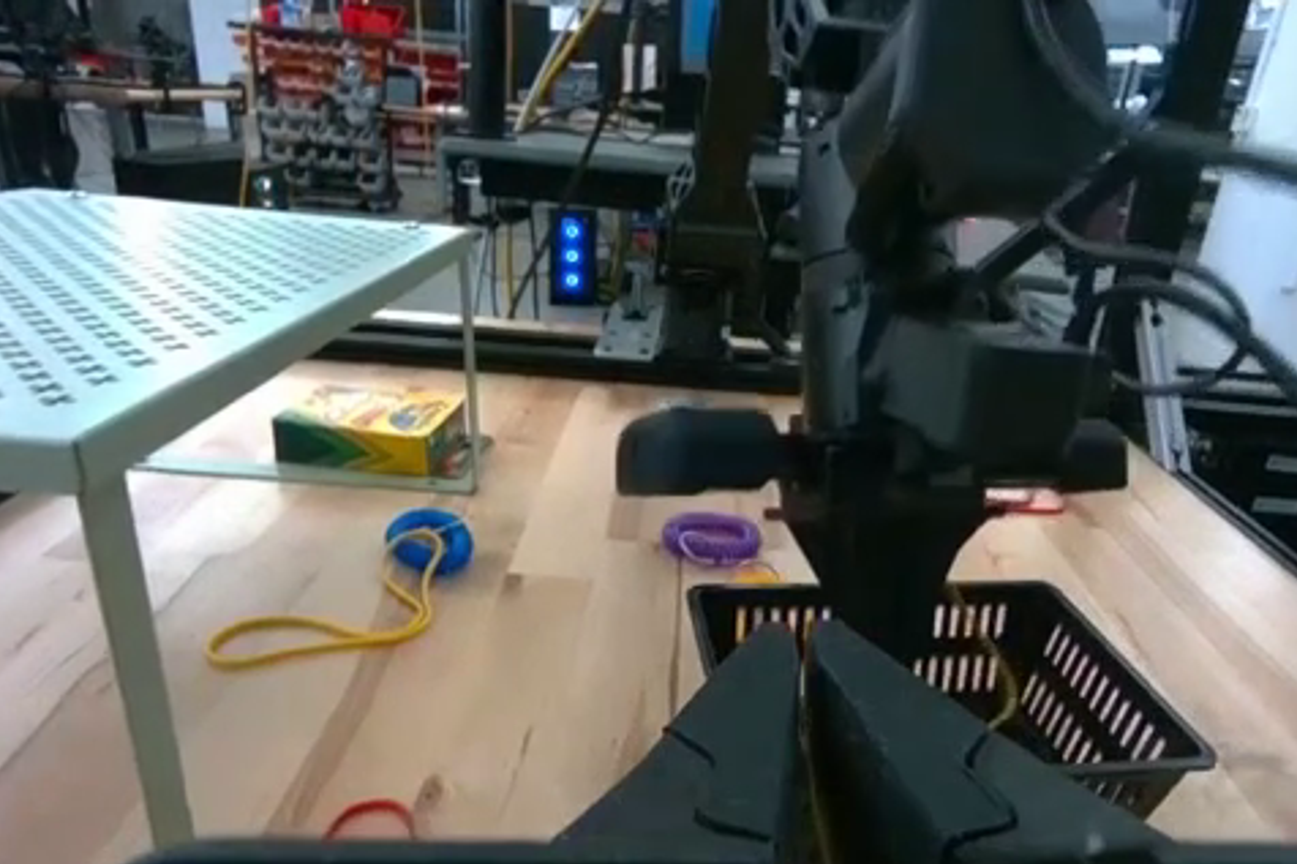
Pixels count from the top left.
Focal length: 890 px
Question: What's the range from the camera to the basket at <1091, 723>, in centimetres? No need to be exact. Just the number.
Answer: 33

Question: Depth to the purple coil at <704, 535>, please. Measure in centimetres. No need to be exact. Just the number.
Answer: 50

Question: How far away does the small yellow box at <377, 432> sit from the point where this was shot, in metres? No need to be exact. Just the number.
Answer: 0.54

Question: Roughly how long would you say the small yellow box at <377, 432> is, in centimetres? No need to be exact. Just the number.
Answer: 11

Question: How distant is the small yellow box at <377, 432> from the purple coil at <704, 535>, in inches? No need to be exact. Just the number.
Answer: 8

